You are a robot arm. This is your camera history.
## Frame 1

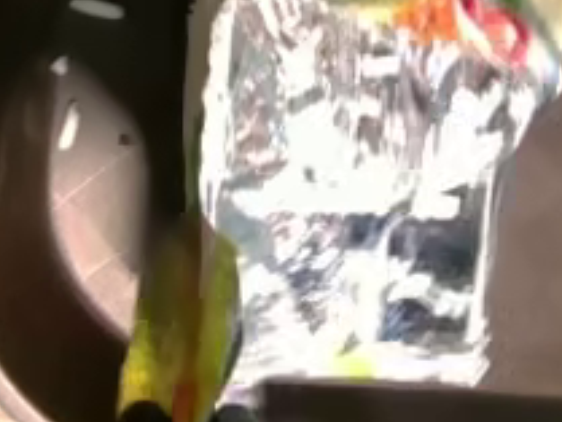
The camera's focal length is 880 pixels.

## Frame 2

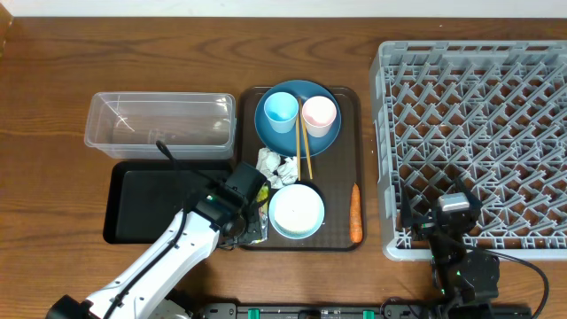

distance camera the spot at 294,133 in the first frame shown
108mm
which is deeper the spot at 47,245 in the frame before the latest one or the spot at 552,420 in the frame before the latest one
the spot at 552,420 in the frame before the latest one
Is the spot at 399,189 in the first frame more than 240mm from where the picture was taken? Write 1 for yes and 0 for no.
0
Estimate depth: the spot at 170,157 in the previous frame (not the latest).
131mm
